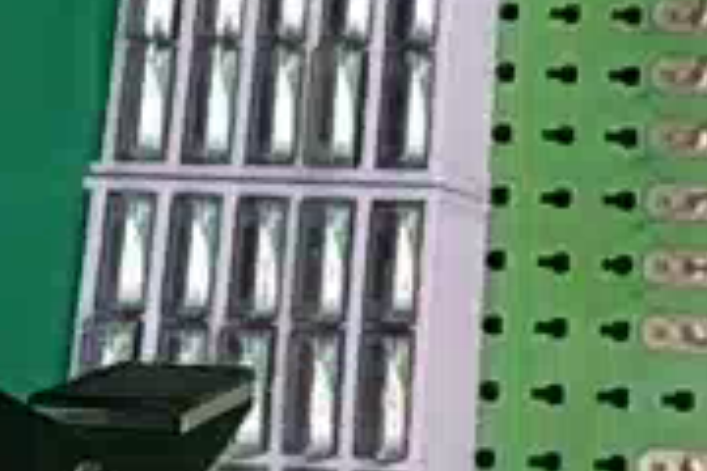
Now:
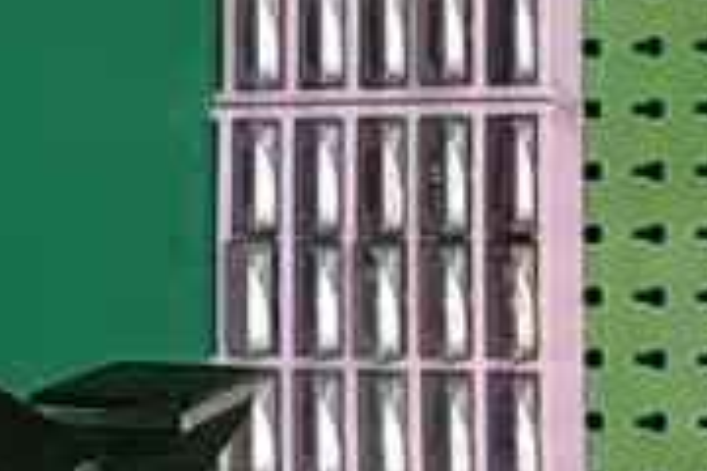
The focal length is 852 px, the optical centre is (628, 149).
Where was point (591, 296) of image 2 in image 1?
[486, 391]
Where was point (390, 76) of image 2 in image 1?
[276, 154]
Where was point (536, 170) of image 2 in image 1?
[418, 260]
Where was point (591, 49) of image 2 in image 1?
[501, 134]
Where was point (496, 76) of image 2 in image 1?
[385, 159]
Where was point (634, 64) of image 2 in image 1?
[543, 152]
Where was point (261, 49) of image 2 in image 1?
[144, 119]
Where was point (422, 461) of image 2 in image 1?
out of view
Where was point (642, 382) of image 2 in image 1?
out of view
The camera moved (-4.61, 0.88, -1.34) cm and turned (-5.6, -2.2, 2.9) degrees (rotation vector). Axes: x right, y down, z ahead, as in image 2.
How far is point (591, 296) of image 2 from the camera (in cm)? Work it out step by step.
In image 1: (486, 391)
Lens distortion: small
Without the rotation = (486, 391) rotated by (5.6, 2.2, -2.9) degrees = (532, 308)
Disparity in x = 532 - 591 = -59 px
Pixels from centre = 532 - 628 = -96 px
Depth = (focal length * move right - pixels from centre * move ahead) / disparity = (852 * (-4.61) - (-96) * (-1.34)) / (-59) = (-3927.72 - 128.64) / (-59) = -4056.36 / (-59) = 68.8 cm
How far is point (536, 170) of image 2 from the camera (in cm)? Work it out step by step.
In image 1: (418, 260)
Lens distortion: small
Without the rotation = (418, 260) rotated by (5.6, 2.2, -2.9) degrees = (458, 185)
Disparity in x = 458 - 536 = -78 px
Pixels from centre = 458 - 628 = -170 px
Depth = (focal length * move right - pixels from centre * move ahead) / disparity = (852 * (-4.61) - (-170) * (-1.34)) / (-78) = (-3927.72 - 227.8) / (-78) = -4155.52 / (-78) = 53.3 cm
